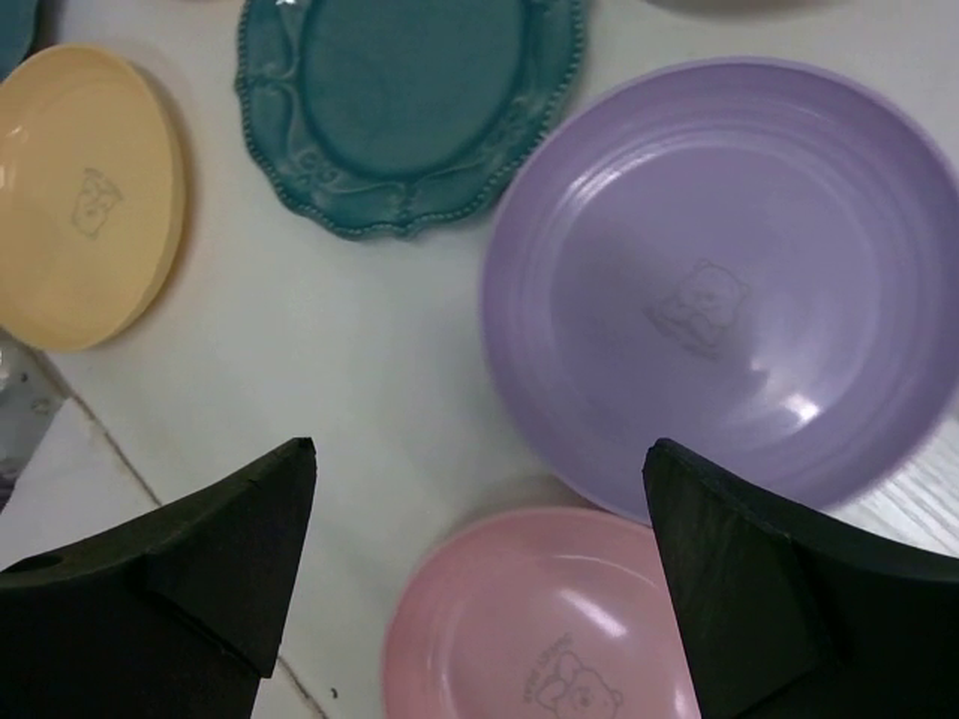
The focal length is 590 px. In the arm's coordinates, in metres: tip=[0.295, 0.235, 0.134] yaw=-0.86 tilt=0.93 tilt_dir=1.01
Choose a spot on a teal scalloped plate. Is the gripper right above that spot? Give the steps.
Teal scalloped plate: at (394, 113)
Going straight down, the gripper lands at: (589, 417)
Error right in the picture ≈ -0.103 m
Error up in the picture ≈ 0.160 m
Picture right, in the arm's axes = (cos(yaw), sin(yaw)) = (cos(-0.86), sin(-0.86)) = (0.652, -0.758)
Picture up, in the arm's axes = (-sin(yaw), cos(yaw)) = (0.758, 0.652)
Move = error right * picture right + error up * picture up = -0.103 * (0.652, -0.758) + 0.160 * (0.758, 0.652) = (0.054, 0.182) m
Target = tip + move = (0.295, 0.235) + (0.054, 0.182) = (0.349, 0.417) m
Length of the move = sqrt(0.054^2 + 0.182^2) = 0.190 m
Lined up (within 0.02 m)? 0.190 >= 0.02, so no
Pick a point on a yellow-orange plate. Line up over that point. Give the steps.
Yellow-orange plate: at (92, 165)
Going straight down, the gripper lands at: (589, 417)
Error right in the picture ≈ -0.337 m
Error up in the picture ≈ 0.163 m
Picture right, in the arm's axes = (cos(yaw), sin(yaw)) = (cos(-0.86), sin(-0.86)) = (0.652, -0.758)
Picture up, in the arm's axes = (-sin(yaw), cos(yaw)) = (0.758, 0.652)
Move = error right * picture right + error up * picture up = -0.337 * (0.652, -0.758) + 0.163 * (0.758, 0.652) = (-0.096, 0.362) m
Target = tip + move = (0.295, 0.235) + (-0.096, 0.362) = (0.199, 0.597) m
Length of the move = sqrt((-0.096)^2 + 0.362^2) = 0.375 m
Lined up before the move (within 0.02 m)? 0.375 >= 0.02, so no
